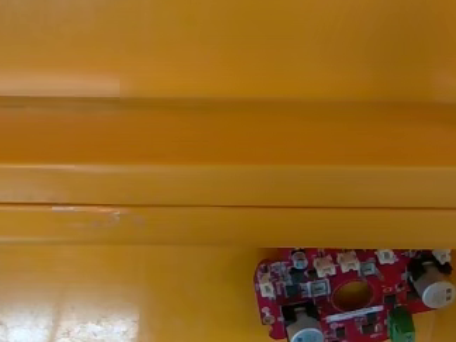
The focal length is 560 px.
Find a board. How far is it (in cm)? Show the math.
Pixel: (348, 300)
Opposite edges: (258, 300), (452, 300)
Size in pixels = 452 - 258 = 194 px
Real size: about 8.7 cm
Distance = focal length * real size / size in pixels = 560 * 8.7 / 194 = 25.1 cm
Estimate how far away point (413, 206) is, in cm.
18.7
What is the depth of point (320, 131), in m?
0.213
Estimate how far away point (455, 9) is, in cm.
23.0
